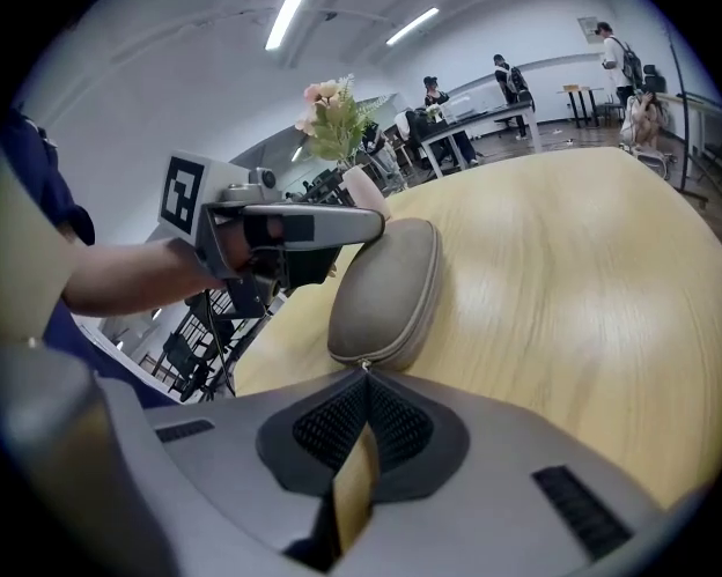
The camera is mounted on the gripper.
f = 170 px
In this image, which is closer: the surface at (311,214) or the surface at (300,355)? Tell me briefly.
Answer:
The surface at (311,214) is closer.
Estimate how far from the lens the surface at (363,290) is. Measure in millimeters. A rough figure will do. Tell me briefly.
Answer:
It's 126mm away.
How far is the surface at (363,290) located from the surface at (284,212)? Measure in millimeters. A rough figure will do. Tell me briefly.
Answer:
81mm or so.
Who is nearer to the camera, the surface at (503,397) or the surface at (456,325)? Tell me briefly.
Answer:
I'd say the surface at (503,397).
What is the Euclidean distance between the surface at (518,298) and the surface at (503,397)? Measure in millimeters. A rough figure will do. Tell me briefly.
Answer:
About 69mm.
